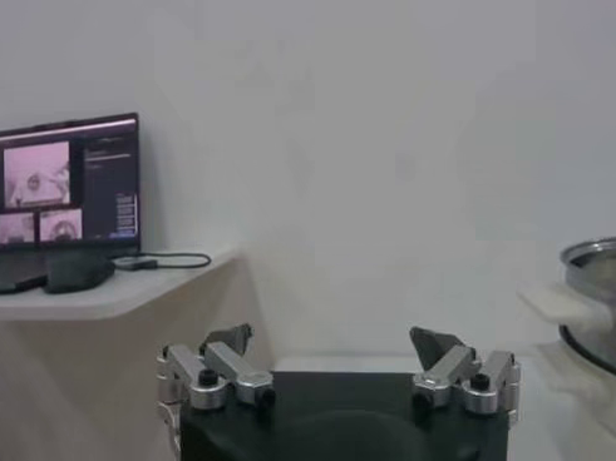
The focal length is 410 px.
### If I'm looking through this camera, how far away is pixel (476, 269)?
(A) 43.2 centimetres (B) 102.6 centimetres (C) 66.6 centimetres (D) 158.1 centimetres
C

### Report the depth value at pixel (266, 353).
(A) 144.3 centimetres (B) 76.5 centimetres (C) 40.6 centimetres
B

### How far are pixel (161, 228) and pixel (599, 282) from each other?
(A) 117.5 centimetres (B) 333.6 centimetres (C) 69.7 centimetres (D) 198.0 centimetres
C

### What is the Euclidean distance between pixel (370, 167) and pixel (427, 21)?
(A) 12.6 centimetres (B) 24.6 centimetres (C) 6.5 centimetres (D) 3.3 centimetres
B

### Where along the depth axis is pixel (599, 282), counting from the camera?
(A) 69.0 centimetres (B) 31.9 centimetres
B

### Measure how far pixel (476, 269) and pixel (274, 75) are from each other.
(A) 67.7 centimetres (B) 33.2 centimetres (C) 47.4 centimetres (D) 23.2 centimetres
C

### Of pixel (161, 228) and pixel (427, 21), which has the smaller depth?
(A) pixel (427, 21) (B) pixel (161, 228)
A

